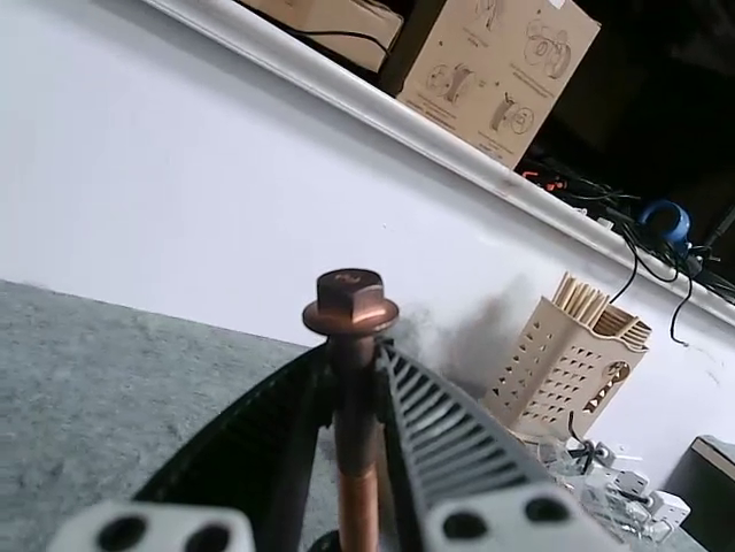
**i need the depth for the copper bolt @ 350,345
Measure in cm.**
12 centimetres

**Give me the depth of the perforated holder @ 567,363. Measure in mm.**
622 millimetres

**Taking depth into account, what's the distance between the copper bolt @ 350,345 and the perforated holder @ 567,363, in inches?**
22 inches

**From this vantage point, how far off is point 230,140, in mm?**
432 millimetres

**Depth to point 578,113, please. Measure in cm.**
93 centimetres

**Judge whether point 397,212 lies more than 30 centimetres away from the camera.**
yes

